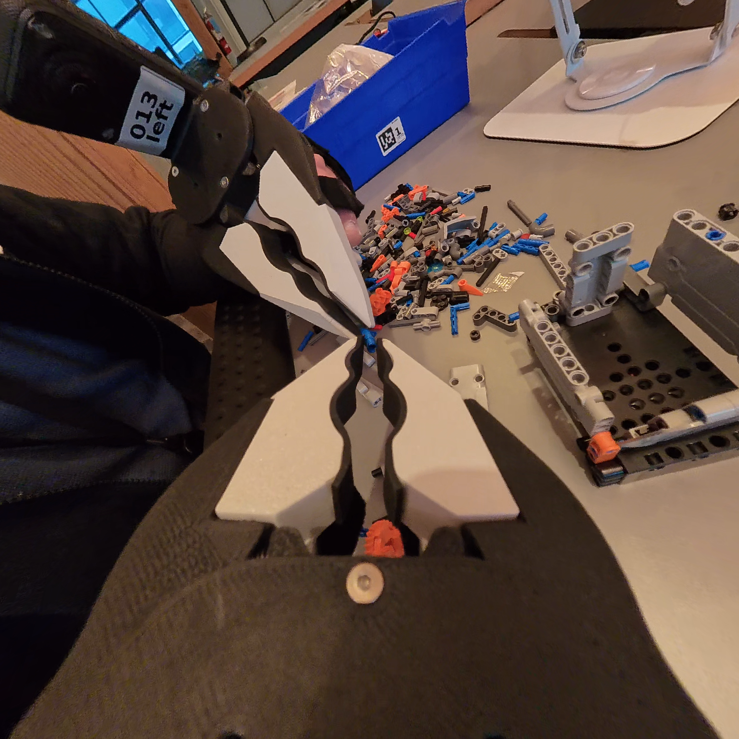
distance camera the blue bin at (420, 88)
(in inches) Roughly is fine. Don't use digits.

sixteen inches

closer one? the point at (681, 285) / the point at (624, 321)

the point at (681, 285)

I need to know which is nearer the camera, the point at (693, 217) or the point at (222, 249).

the point at (693, 217)

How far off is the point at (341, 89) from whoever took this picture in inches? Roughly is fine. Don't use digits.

eighteen inches

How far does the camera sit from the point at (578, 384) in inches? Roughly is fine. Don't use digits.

five inches

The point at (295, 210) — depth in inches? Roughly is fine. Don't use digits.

six inches

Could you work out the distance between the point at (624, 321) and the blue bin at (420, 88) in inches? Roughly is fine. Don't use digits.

seventeen inches

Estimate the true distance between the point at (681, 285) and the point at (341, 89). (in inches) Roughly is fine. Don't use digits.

twenty-one inches

